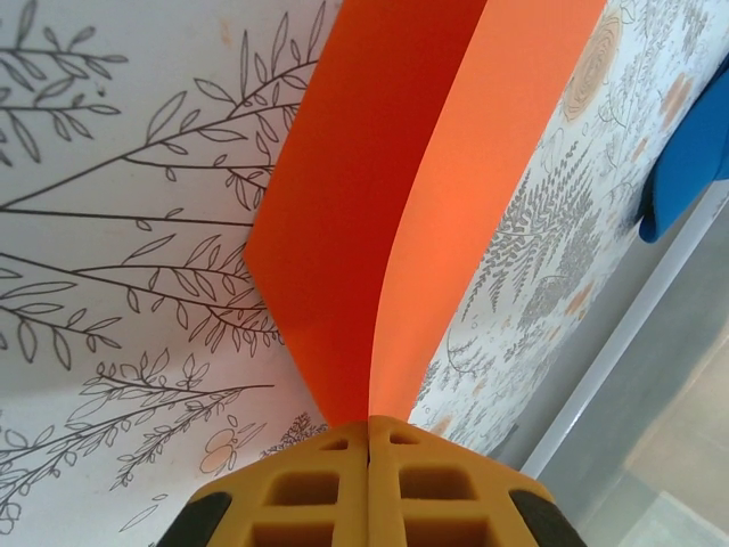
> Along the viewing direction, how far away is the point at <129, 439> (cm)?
9.5
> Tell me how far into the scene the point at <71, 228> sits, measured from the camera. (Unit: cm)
6.5
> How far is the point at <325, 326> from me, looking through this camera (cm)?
8.8
